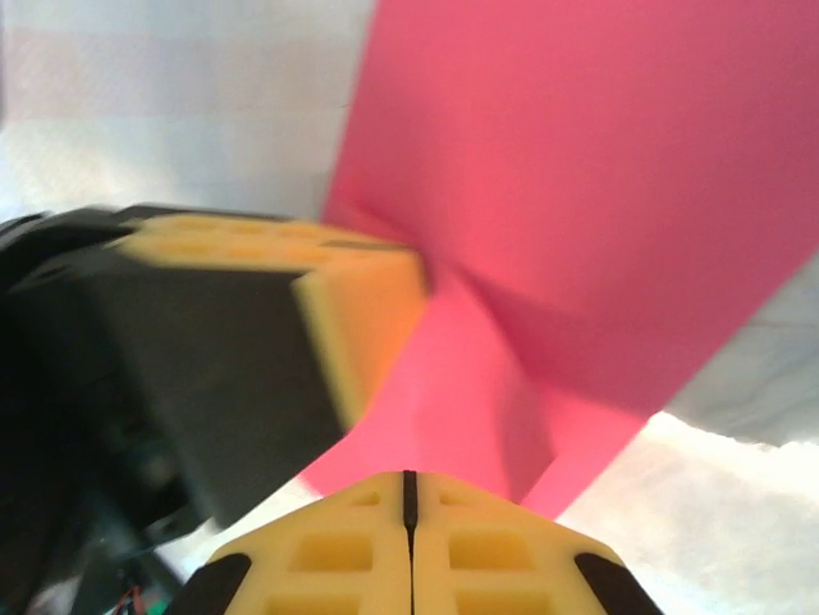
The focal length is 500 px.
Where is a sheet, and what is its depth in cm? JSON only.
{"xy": [576, 167], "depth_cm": 9.5}
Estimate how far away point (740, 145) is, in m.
0.078
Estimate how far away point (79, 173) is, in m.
0.242
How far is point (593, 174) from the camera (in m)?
0.093
